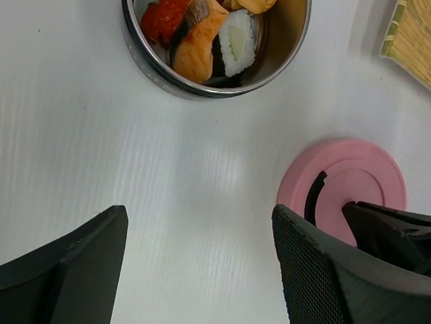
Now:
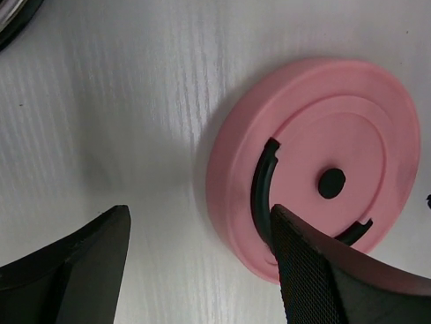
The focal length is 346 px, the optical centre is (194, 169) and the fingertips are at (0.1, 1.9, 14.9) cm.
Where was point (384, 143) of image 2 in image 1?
[386, 191]
